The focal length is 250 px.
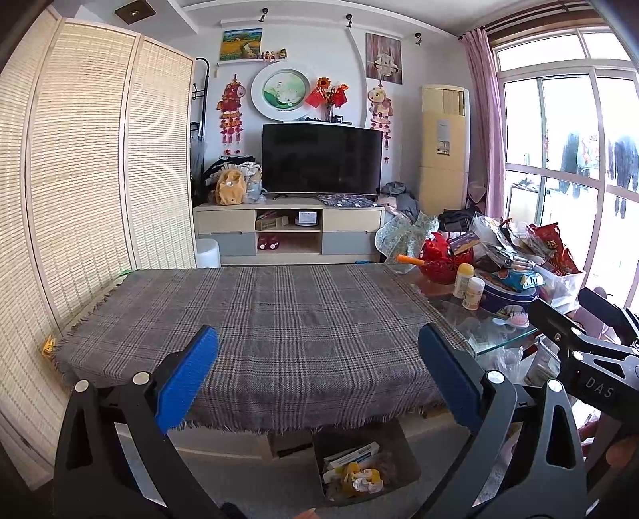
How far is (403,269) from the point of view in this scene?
0.853 metres

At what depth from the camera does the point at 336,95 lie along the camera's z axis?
1.863 meters

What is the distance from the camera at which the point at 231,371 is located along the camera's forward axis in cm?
38.3

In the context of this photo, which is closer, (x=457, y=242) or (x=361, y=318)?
(x=361, y=318)

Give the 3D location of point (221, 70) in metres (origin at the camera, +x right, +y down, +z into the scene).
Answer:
(-0.945, -1.777, 1.707)

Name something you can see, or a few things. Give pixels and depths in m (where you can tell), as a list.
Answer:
- plaid cloth [260,319]: 0.542 m
- dark trash bin [366,465]: 0.424 m
- woven folding screen [80,199]
- TV [319,159]: 2.036 m

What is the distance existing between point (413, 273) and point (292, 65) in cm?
217.8

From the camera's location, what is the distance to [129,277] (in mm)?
682

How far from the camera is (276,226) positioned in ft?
6.179

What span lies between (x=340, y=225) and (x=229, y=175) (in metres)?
0.946

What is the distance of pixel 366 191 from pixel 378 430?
1989 mm

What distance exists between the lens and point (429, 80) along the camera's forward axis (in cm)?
193.9

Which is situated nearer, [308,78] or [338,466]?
[338,466]

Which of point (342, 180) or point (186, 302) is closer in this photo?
point (186, 302)

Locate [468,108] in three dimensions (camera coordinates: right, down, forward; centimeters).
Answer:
(128.1, -129.0, 155.9)

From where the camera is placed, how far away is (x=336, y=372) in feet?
1.304

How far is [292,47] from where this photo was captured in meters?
1.722

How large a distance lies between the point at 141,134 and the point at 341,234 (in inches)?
58.65
